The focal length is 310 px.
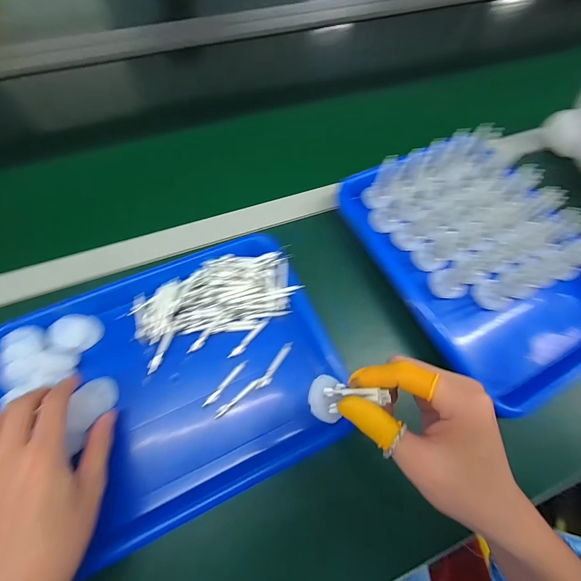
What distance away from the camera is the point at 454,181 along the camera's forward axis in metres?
0.405

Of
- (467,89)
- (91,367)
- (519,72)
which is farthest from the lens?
(467,89)

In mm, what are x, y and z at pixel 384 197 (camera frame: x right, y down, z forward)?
(121, -121, 410)

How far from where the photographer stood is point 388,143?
0.768m

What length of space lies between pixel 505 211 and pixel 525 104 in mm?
348

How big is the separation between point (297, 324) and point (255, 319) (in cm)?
4.8

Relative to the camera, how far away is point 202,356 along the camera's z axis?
0.335m

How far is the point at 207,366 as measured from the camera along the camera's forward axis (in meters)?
0.332

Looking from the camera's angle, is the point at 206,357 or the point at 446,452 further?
the point at 206,357

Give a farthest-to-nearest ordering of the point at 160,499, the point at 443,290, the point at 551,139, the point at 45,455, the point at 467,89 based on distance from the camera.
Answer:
the point at 467,89
the point at 551,139
the point at 443,290
the point at 160,499
the point at 45,455

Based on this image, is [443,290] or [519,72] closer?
[443,290]

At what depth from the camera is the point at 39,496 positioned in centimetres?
21.0

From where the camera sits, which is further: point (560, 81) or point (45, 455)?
point (560, 81)

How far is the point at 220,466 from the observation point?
299mm

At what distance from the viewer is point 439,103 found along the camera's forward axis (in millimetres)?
680

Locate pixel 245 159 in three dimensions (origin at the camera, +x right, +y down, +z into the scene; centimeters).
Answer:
(-12.0, -34.2, 81.0)

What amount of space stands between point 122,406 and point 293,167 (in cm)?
71.9

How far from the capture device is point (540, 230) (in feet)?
1.240

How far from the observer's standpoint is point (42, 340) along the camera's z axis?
0.316 meters

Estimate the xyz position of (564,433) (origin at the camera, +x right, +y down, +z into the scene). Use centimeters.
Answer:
(34.5, 18.2, 40.1)

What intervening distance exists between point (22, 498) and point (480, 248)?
0.492 metres

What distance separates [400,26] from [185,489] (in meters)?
0.888

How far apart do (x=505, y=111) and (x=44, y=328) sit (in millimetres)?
817
